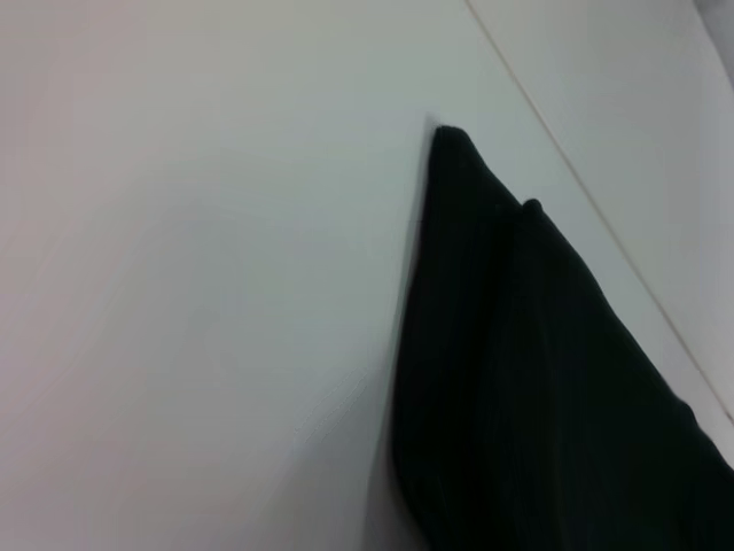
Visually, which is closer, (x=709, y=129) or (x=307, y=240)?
(x=307, y=240)

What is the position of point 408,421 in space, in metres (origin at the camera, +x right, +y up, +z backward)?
(0.015, -0.044, -0.217)

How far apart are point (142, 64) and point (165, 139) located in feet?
0.060

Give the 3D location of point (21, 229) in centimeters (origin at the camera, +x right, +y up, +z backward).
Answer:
(-6.4, 1.0, -13.5)

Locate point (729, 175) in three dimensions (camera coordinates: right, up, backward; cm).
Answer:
(41.0, 11.6, -78.2)

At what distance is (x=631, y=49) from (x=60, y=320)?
0.525m

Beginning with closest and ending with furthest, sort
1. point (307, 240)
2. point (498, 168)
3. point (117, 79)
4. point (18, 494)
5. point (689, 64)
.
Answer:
1. point (18, 494)
2. point (117, 79)
3. point (307, 240)
4. point (498, 168)
5. point (689, 64)

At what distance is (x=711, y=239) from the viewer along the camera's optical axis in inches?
24.73

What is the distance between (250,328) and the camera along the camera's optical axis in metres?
0.175

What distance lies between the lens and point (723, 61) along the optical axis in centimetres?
93.8

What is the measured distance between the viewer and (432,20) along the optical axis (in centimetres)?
29.3

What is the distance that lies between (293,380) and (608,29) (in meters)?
0.432

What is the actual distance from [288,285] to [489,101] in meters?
0.173

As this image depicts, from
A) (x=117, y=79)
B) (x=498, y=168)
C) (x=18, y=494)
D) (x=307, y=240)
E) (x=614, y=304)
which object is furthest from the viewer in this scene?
(x=614, y=304)

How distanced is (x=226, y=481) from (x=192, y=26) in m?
0.115

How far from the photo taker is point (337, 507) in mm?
186

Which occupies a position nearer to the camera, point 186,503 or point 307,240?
point 186,503

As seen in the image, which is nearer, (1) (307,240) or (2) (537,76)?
(1) (307,240)

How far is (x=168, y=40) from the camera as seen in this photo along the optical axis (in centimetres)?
17.5

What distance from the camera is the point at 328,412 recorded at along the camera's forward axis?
191 mm

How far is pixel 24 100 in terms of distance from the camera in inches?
5.56

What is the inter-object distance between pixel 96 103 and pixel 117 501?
0.084 meters

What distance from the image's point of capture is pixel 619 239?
424 millimetres
